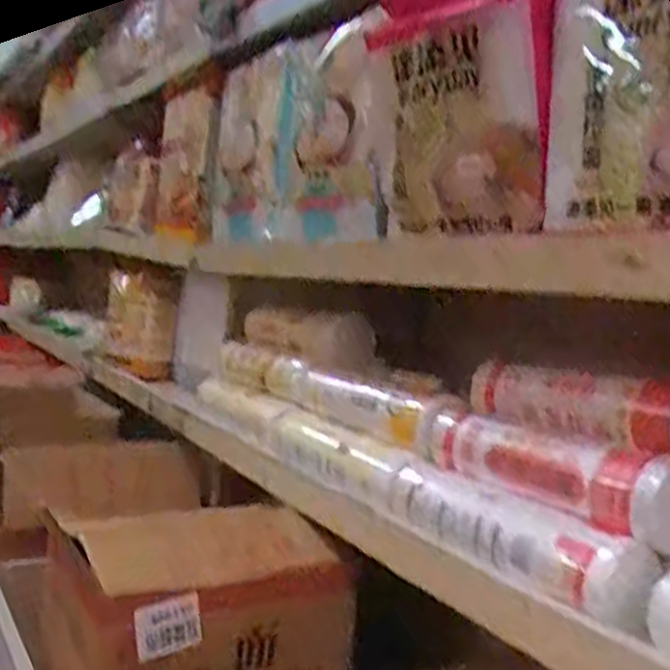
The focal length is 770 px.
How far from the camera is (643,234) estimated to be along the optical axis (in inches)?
19.17

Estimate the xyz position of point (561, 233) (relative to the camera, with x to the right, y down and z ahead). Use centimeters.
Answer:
(15.6, -7.0, 53.1)

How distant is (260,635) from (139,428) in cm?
50.4

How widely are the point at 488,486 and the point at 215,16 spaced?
0.754m

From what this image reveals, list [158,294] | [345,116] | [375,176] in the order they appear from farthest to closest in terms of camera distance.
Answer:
[158,294] → [345,116] → [375,176]

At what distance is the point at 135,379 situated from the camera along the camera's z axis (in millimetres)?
1322

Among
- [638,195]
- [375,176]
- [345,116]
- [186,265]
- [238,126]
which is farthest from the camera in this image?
[186,265]

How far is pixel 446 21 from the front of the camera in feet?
1.950

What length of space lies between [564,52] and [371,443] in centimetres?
39.6

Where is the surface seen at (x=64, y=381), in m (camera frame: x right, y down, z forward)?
(-0.530, 0.091, 1.494)

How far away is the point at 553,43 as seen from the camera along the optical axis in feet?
1.793

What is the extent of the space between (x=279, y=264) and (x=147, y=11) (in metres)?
0.548

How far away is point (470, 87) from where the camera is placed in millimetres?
599

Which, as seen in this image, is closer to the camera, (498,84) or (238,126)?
(498,84)

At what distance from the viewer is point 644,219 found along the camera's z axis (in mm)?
487

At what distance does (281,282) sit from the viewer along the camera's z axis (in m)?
0.937

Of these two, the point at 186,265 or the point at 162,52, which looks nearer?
the point at 186,265

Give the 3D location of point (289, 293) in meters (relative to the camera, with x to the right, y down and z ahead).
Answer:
(-0.057, -0.052, 0.953)

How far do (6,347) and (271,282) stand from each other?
3.663ft

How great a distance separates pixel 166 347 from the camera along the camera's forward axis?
5.298ft

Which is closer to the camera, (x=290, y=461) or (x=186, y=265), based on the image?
(x=290, y=461)

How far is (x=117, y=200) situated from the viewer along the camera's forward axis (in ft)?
5.799

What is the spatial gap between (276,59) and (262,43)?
39mm
